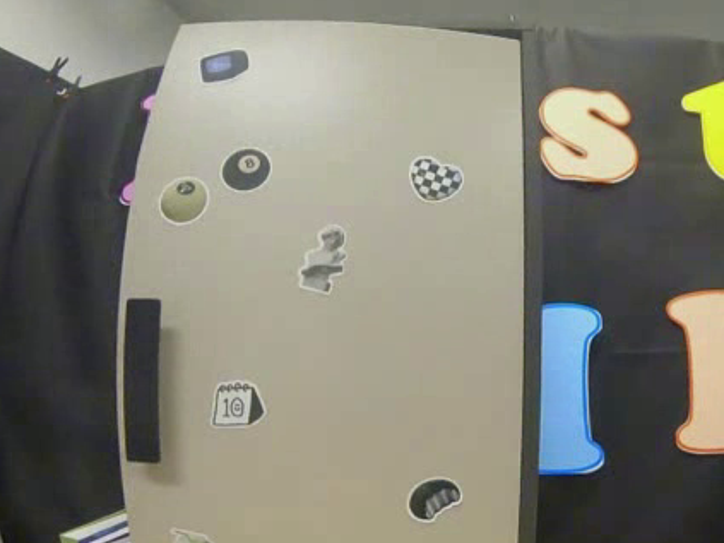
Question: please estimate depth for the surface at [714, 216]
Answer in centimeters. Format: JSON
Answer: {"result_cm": 90.1}

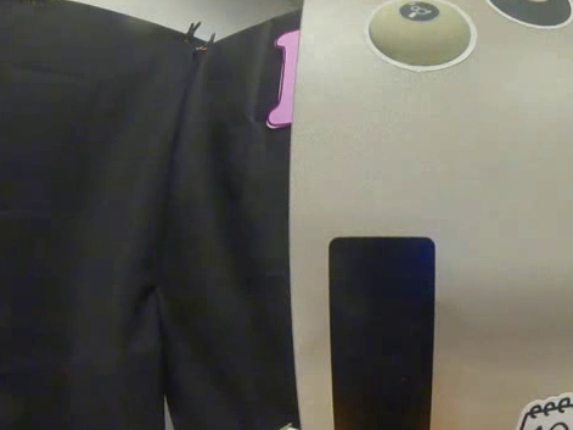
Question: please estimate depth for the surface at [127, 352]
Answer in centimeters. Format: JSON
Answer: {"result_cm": 82.1}

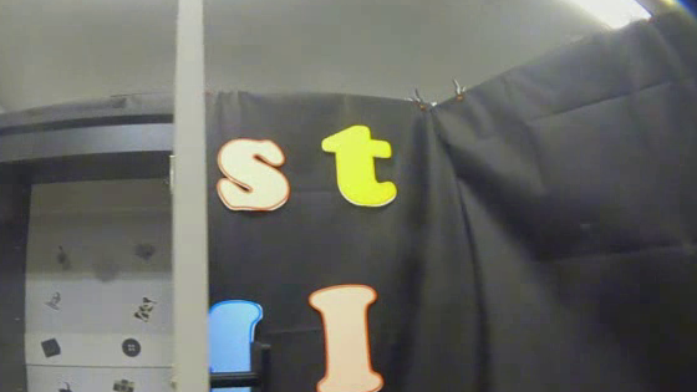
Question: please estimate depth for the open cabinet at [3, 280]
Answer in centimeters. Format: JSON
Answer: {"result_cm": 50.0}

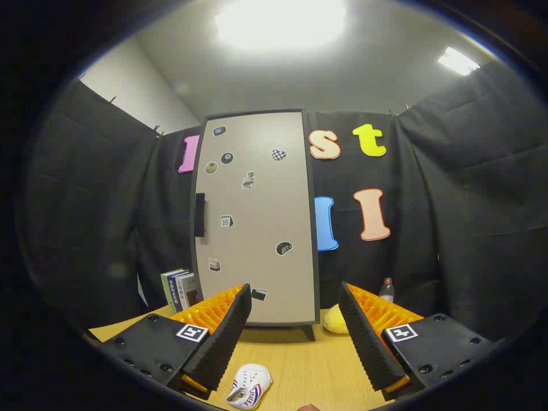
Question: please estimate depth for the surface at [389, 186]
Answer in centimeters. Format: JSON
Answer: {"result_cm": 93.4}

